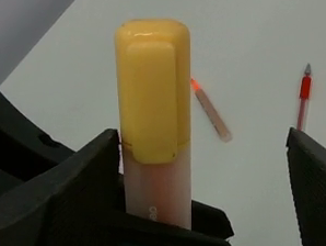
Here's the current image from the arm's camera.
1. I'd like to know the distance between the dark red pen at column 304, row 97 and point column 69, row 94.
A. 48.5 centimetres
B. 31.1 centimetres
B
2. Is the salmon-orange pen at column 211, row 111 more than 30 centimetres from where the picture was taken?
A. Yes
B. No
A
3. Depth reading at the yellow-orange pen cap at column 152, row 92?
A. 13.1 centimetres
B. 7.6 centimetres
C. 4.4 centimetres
A
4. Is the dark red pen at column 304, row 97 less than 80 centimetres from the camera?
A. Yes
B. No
A
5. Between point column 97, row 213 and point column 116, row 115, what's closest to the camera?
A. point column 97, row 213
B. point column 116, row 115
A
